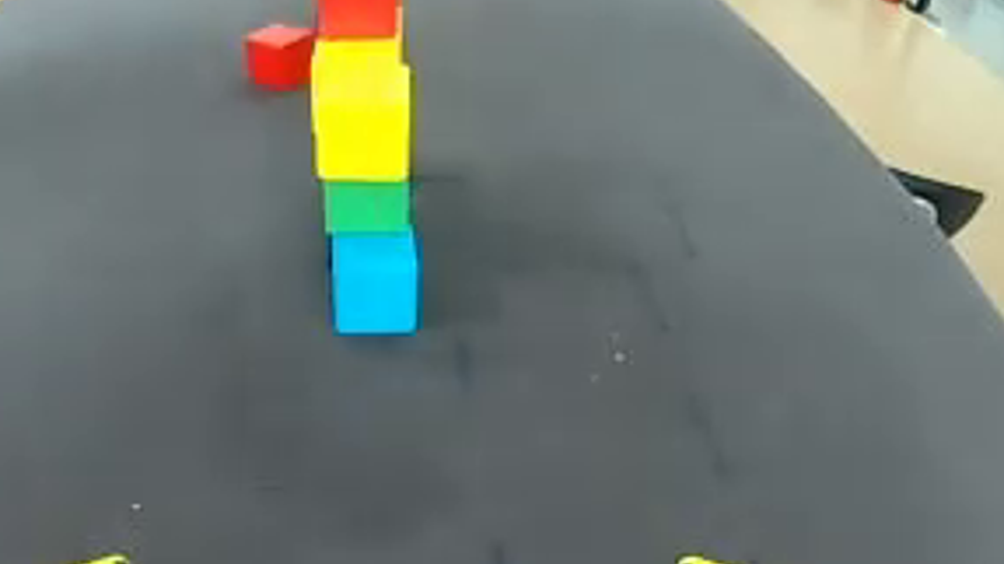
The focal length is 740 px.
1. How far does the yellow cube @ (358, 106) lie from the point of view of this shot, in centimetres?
23.0 centimetres
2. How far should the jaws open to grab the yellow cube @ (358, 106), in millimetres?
32 millimetres
